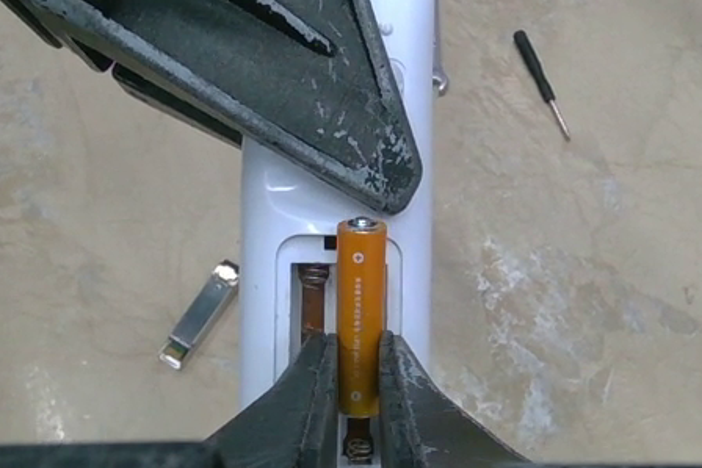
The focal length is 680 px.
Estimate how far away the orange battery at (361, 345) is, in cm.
13.7
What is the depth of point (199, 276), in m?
0.36
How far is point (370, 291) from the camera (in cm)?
13.7
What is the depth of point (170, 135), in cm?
39.8
